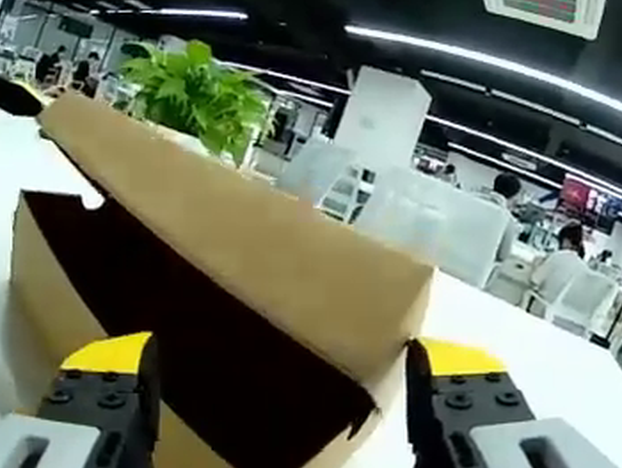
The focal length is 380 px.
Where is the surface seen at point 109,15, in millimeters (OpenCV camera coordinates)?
(-2726, -2905, 3897)

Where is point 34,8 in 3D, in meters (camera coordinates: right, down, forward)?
(-3.874, -3.039, 3.452)

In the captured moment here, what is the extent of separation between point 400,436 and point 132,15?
5345mm

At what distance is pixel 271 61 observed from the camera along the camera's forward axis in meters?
4.216

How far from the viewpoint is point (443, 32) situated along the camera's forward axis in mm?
2885

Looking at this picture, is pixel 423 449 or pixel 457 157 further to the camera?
pixel 457 157

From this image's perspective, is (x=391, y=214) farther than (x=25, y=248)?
Yes

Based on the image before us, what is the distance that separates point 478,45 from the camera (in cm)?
283.3

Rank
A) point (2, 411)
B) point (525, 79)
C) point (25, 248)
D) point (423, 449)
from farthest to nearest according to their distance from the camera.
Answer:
point (525, 79) → point (25, 248) → point (2, 411) → point (423, 449)

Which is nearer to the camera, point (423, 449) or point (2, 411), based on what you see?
point (423, 449)

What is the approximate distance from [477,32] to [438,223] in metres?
2.474

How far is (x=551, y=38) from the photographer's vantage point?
7.361 feet

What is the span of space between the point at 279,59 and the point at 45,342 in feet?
14.855

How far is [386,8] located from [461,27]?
0.693 metres

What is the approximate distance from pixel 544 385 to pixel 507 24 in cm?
288.4

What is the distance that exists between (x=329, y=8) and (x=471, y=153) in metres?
2.572

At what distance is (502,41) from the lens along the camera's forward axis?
2633 mm

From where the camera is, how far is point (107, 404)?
0.225 feet

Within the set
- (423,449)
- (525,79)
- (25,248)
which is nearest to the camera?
(423,449)

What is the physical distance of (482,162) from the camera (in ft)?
14.423

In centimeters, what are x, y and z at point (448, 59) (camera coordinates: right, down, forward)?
(145.3, -170.2, 333.5)

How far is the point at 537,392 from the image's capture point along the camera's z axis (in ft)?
1.674

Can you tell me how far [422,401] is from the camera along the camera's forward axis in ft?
0.281
